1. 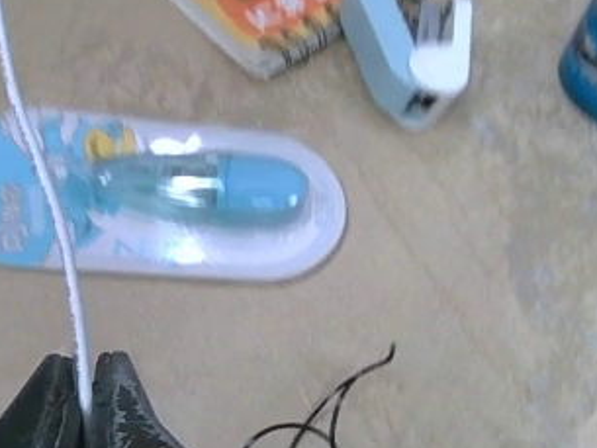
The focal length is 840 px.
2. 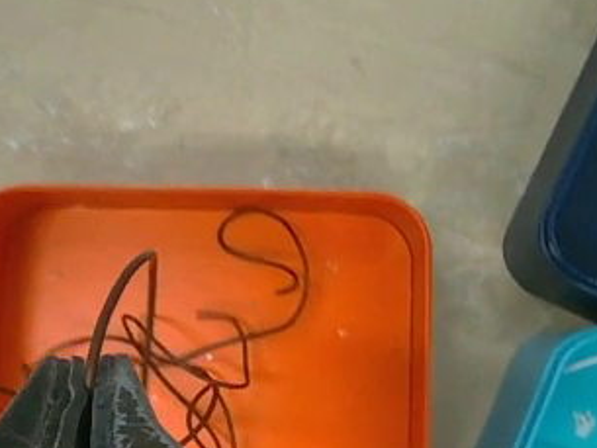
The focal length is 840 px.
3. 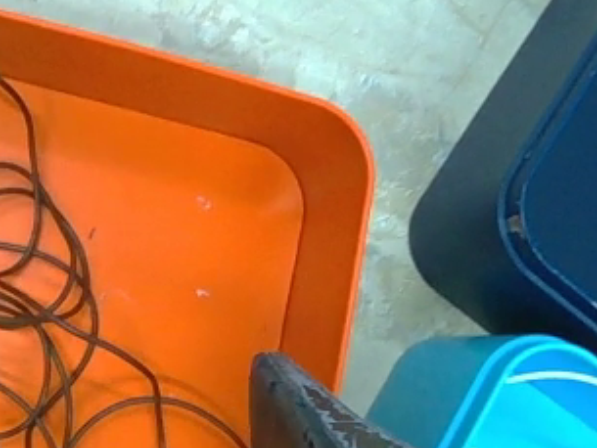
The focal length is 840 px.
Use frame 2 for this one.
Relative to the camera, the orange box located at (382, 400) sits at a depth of 37.4 cm.
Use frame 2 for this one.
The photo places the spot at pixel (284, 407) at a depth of 37.2 cm.
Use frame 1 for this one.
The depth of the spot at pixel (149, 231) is 33.6 cm.
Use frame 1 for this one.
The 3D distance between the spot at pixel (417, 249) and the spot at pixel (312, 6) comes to 12.7 cm.
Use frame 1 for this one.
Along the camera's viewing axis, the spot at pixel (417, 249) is 35.0 cm out.
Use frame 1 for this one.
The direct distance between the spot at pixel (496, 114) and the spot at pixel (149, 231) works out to 16.3 cm.
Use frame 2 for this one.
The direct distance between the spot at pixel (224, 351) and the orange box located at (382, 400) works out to 7.1 cm.
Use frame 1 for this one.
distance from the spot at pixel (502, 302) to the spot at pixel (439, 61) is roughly 10.1 cm
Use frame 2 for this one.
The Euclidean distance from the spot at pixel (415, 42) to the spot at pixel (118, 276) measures 17.3 cm.
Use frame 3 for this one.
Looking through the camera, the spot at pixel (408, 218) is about 30.2 cm away.
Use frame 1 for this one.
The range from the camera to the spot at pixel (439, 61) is 36.4 cm.
